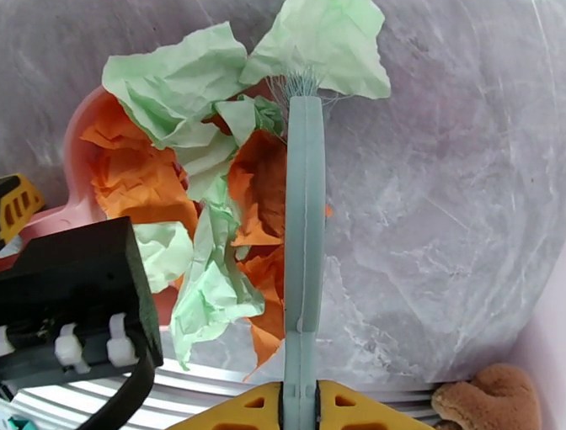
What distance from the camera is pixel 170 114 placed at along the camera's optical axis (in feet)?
0.488

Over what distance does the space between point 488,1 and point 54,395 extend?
0.484m

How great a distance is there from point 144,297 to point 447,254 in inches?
9.64

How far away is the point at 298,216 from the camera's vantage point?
0.078 metres

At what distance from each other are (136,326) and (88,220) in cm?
10.9

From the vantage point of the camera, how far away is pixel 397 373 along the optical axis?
0.300 m

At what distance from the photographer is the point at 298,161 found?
0.081m

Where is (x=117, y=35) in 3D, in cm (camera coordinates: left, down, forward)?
(9.2, -9.9, 16.0)

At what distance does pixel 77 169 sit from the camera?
0.505 ft

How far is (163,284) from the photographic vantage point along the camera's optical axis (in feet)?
0.632

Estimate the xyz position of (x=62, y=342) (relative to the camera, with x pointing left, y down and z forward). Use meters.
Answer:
(0.057, 0.032, 0.073)

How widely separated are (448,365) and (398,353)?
0.285 ft

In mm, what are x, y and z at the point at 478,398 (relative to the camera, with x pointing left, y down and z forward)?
(-216, 205, 308)

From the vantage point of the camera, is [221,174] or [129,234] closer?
[129,234]

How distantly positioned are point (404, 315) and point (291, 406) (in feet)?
0.756

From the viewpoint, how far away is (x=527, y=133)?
258mm

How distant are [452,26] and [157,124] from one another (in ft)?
0.696

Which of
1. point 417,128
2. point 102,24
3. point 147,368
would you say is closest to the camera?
point 147,368

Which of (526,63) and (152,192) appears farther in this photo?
(526,63)

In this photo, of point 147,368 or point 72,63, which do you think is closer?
point 147,368

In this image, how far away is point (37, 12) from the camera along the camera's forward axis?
5.44 inches

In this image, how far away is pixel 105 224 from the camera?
0.339 feet

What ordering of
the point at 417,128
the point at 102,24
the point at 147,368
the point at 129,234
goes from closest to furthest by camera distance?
the point at 147,368 → the point at 129,234 → the point at 102,24 → the point at 417,128
